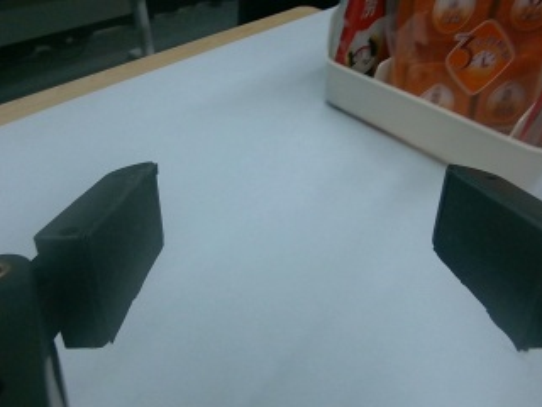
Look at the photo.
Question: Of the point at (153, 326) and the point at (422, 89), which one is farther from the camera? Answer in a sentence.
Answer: It's the point at (422, 89).

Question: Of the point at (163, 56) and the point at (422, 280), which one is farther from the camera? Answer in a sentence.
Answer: It's the point at (163, 56).

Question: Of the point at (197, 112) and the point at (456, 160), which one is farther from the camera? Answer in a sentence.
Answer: It's the point at (197, 112).

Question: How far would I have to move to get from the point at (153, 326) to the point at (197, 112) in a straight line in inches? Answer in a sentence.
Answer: The distance is about 9.1 inches.

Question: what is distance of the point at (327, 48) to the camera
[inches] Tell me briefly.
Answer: 14.4 inches.

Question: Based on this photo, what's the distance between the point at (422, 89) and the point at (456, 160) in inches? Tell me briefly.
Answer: Somewhere around 2.8 inches.

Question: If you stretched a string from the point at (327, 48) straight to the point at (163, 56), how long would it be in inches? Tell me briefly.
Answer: ~9.5 inches

